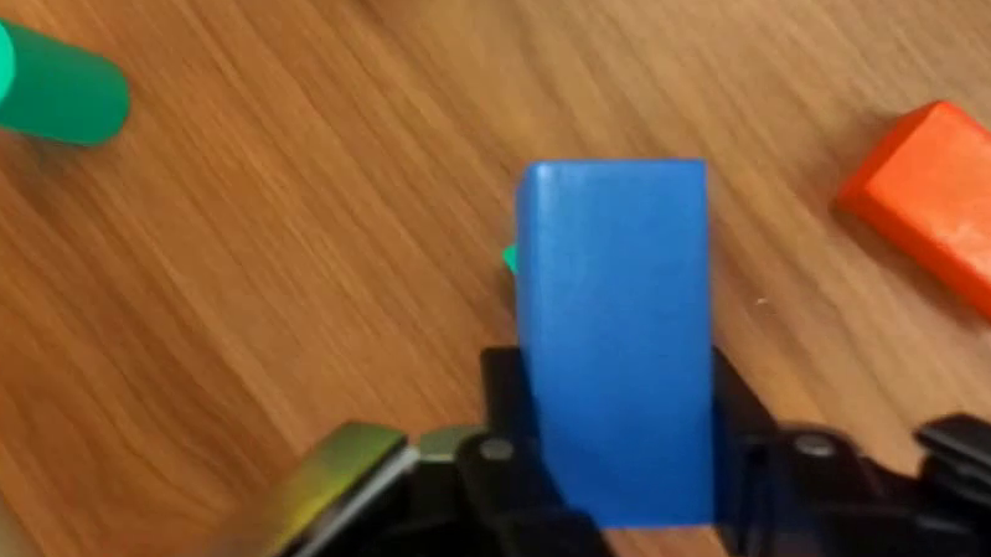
check: width of the blue block < 6 centimeters?

Yep.

Estimate depth: the blue block. Answer in cm. Tell me briefly.

15.5 centimeters.

